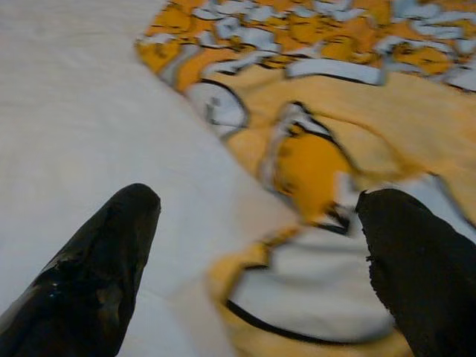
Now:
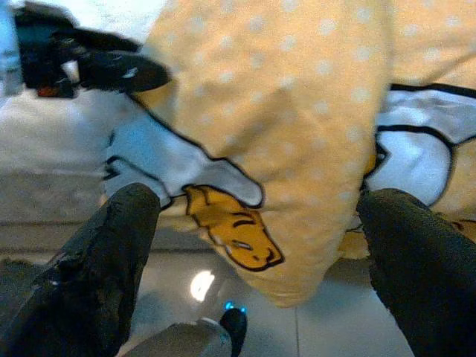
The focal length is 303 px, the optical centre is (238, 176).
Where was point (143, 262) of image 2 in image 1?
on the gripper
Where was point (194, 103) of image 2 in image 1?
out of view
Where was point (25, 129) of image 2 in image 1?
out of view
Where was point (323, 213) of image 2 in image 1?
out of view
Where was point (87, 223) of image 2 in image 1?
on the gripper
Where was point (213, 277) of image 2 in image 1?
out of view
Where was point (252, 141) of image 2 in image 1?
out of view
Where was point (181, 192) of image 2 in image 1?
out of view
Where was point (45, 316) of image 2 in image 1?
on the gripper
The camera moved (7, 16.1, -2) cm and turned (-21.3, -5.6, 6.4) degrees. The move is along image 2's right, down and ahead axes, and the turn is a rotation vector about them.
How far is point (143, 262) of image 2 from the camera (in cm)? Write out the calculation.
In image 1: it moves with the camera, so can't triangulate
Depth by eye ≈ 8.3 cm
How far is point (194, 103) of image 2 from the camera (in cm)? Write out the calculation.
In image 1: out of view, so can't triangulate
Depth by eye ≈ 26.2 cm
